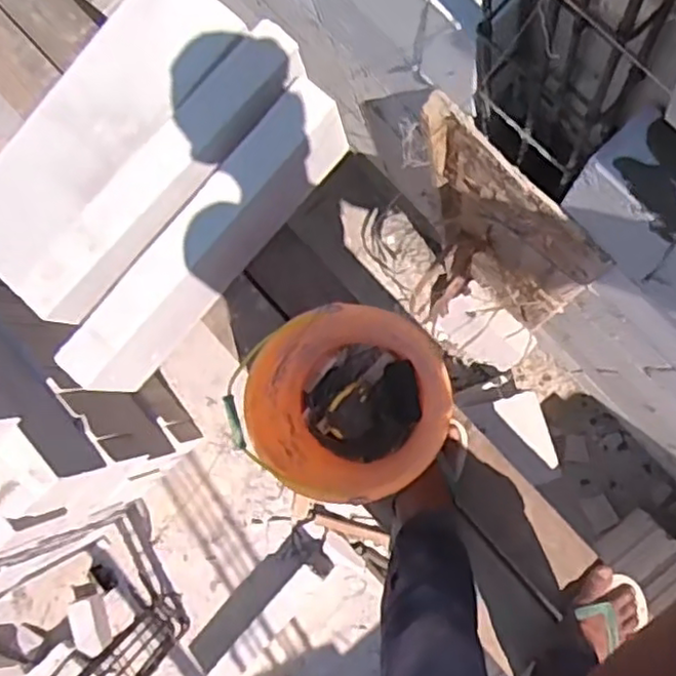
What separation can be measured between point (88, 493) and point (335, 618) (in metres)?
0.797

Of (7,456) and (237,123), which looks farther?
(7,456)

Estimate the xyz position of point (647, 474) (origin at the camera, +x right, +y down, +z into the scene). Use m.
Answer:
(0.852, 0.375, 1.894)

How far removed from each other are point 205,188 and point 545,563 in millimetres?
825

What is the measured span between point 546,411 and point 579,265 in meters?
1.119

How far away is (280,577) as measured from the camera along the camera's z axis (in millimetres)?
1993

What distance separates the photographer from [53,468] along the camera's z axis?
4.618 ft

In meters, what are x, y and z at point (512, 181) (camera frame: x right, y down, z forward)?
(0.216, -0.194, 0.857)

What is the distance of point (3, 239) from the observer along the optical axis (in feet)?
3.614

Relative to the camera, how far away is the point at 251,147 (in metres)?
1.098

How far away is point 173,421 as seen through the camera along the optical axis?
6.621ft

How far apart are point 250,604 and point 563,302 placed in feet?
4.489

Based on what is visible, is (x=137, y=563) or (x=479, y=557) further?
(x=137, y=563)

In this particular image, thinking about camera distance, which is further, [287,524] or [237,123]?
[287,524]

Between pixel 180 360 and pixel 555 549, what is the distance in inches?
51.86

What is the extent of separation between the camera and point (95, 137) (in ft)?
3.769

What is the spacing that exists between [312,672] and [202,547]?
1.577 ft

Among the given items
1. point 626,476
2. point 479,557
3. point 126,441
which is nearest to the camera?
point 479,557

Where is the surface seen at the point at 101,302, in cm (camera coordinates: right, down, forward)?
(-37.6, -5.7, 110.1)

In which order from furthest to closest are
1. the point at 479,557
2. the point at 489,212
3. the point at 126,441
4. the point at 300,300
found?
1. the point at 126,441
2. the point at 300,300
3. the point at 479,557
4. the point at 489,212

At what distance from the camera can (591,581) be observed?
1120 millimetres

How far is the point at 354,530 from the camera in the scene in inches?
79.40

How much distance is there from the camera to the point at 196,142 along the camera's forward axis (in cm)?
109.8
